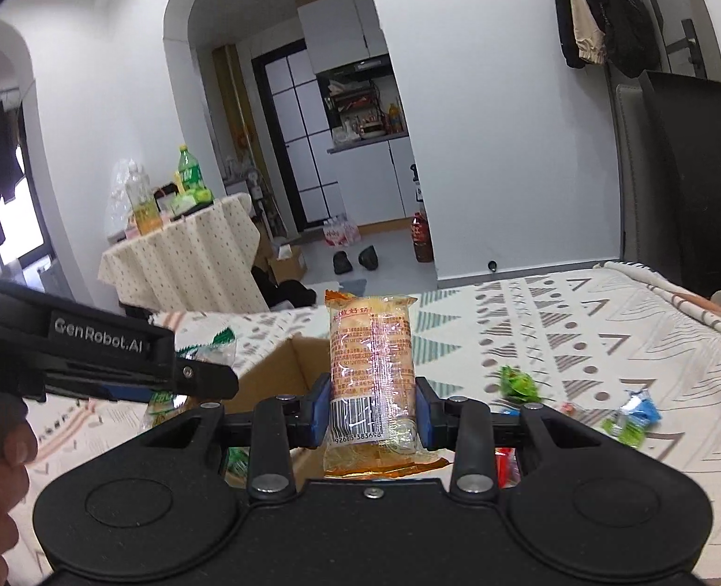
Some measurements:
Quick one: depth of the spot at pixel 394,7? 1.08 meters
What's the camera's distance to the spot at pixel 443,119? 1.28 meters
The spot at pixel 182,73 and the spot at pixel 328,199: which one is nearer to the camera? the spot at pixel 182,73
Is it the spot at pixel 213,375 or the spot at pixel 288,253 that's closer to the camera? the spot at pixel 213,375
